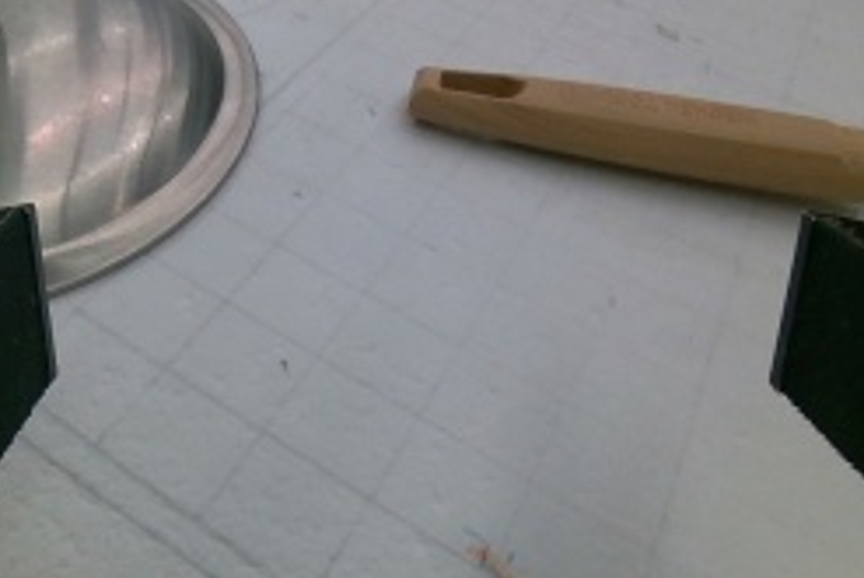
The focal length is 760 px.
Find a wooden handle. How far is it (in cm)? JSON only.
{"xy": [781, 152], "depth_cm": 19.3}
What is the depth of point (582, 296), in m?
0.172
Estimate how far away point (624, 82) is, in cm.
23.6
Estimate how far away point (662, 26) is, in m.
0.264
